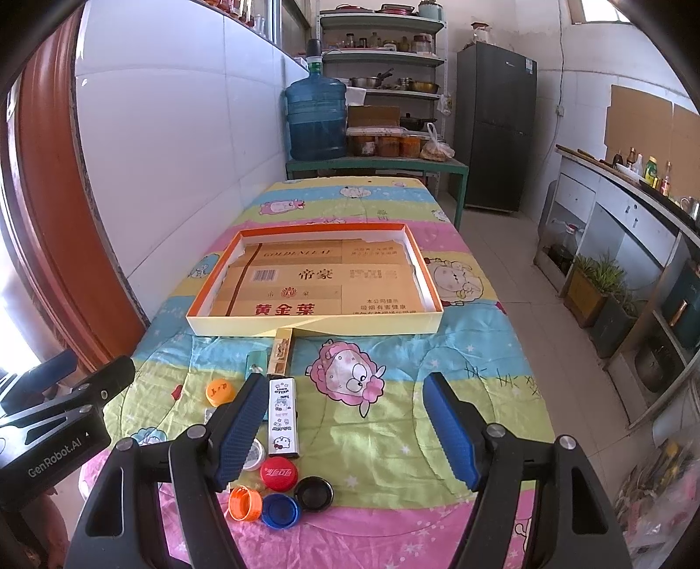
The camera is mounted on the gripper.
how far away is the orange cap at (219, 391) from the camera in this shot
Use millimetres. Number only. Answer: 235
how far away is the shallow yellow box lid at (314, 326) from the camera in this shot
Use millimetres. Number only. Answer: 290
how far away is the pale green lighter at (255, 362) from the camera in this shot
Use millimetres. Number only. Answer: 262
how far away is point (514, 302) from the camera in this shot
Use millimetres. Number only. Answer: 1125
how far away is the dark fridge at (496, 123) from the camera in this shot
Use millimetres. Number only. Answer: 1467
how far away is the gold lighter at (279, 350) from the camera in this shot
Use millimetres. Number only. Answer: 266
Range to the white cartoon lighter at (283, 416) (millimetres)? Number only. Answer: 217
